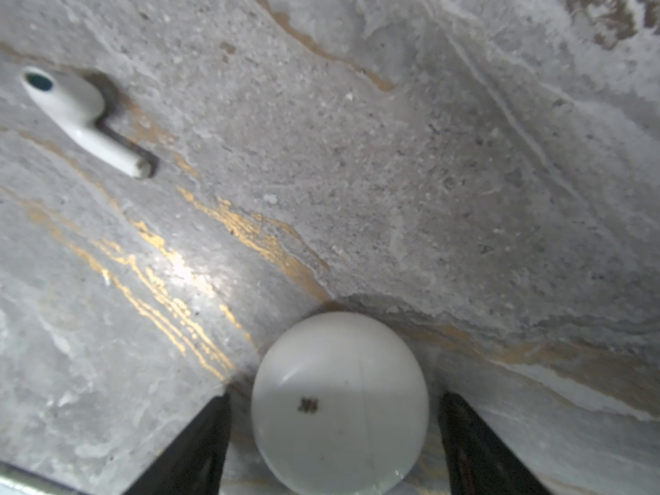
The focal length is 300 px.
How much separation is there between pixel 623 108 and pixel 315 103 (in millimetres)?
91

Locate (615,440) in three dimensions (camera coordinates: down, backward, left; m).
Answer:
(0.060, -0.097, -0.096)

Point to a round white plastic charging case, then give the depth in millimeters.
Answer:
(340, 445), 77 millimeters

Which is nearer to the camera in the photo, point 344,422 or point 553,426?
point 344,422

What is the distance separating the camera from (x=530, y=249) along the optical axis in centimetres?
9.0

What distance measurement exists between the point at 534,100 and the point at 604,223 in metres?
0.042

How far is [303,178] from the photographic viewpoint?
0.293 ft

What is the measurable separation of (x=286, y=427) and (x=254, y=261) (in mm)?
44

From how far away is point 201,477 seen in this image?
0.063m

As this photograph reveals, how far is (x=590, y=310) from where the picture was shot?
0.092 metres

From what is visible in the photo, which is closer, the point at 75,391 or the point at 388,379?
the point at 388,379

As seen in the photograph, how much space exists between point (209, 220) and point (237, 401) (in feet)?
0.183

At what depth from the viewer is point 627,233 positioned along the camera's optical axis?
0.293 feet

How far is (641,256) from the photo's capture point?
0.090m

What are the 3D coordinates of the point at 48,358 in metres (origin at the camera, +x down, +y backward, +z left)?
(0.034, -0.098, 0.091)

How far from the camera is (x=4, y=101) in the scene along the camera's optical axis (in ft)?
0.290

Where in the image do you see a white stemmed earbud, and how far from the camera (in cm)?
(83, 119), 8.2 cm

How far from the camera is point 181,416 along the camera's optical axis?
99 millimetres
